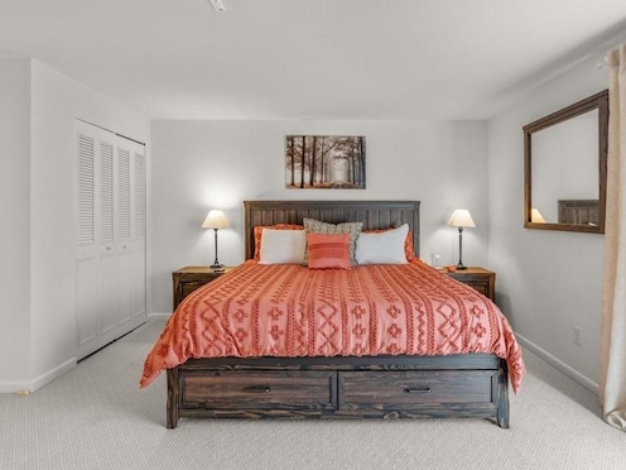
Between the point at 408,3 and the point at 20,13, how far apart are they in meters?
2.12

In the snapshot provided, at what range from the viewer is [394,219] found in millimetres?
4584

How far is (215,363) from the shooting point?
2407 millimetres

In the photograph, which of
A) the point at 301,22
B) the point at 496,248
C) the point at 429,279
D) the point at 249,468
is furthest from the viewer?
the point at 496,248

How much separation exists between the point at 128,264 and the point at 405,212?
3.00 meters

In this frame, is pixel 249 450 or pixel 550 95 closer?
pixel 249 450

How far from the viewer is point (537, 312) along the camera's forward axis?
3486 millimetres

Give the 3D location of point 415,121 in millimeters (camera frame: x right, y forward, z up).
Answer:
(1192, 4680, 1297)

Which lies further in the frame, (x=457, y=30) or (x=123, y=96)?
(x=123, y=96)

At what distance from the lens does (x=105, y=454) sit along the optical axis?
219 centimetres

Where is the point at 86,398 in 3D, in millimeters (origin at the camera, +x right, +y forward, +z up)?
(-1517, 2887, -1106)

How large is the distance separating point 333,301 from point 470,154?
10.1 ft

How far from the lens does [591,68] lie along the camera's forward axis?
277cm

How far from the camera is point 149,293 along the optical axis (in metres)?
4.88

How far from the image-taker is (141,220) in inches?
186

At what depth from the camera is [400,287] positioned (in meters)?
2.78

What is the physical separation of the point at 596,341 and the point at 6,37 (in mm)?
4335

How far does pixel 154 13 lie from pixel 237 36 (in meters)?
0.47

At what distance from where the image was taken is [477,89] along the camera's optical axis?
349cm

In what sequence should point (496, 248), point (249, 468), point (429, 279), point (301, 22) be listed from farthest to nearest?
point (496, 248) > point (429, 279) > point (301, 22) > point (249, 468)

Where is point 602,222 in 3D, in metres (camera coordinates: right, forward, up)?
(1.95, 2.60, 0.08)

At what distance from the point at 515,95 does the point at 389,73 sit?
4.47 ft
